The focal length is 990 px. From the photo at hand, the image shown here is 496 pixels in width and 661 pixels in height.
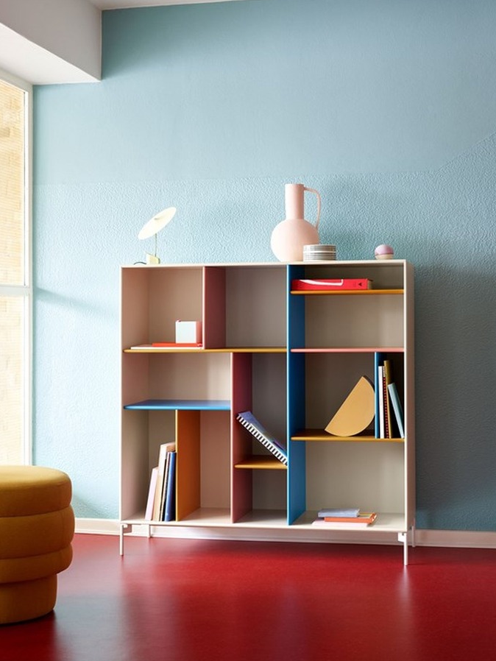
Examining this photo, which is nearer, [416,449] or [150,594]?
[150,594]

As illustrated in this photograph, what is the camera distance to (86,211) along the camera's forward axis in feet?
19.2

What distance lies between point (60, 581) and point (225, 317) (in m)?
1.73

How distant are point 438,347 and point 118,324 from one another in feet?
6.09

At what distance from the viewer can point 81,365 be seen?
587 cm

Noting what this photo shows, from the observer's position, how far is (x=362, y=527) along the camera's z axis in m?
4.97

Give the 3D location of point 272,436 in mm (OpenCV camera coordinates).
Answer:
(135, 585, 5436)

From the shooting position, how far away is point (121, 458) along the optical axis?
5262mm

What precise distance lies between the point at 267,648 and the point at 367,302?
2.26 metres

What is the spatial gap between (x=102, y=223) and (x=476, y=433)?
2.46 meters

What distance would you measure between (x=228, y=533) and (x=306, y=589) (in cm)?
116

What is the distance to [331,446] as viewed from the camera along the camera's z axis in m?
5.49

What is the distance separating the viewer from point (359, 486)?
544 centimetres

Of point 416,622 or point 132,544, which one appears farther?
point 132,544

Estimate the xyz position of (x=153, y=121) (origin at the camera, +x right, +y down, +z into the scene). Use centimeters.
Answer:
(-55, -123, 575)

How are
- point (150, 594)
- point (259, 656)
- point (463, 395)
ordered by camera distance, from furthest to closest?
point (463, 395) → point (150, 594) → point (259, 656)

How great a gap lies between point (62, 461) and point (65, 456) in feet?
0.13

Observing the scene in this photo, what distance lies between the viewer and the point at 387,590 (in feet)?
14.6

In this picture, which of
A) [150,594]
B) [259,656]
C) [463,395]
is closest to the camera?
[259,656]

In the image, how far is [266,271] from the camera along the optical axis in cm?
552

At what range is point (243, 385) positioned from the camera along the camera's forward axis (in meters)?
5.37

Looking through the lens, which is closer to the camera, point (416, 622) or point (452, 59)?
point (416, 622)

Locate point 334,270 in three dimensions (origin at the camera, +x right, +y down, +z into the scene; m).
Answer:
(0.48, -0.33, 5.44)
